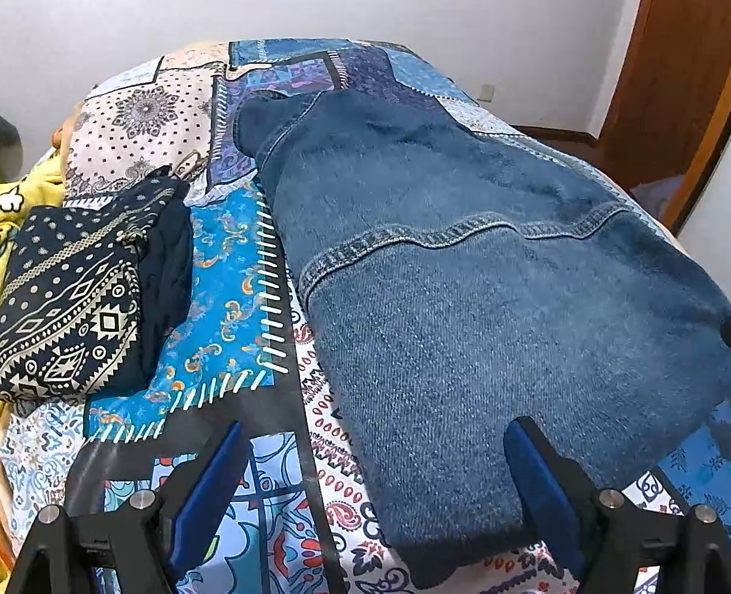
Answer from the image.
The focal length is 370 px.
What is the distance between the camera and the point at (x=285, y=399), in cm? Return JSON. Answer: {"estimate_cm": 18.5}
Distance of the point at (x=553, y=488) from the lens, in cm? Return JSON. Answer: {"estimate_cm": 7.0}
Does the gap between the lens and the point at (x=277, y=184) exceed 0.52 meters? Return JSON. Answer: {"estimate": false}
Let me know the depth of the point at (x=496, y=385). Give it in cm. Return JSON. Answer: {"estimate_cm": 11.9}
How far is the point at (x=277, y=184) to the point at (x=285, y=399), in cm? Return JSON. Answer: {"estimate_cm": 13.9}
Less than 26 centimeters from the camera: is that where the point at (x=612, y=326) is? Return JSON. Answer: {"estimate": true}
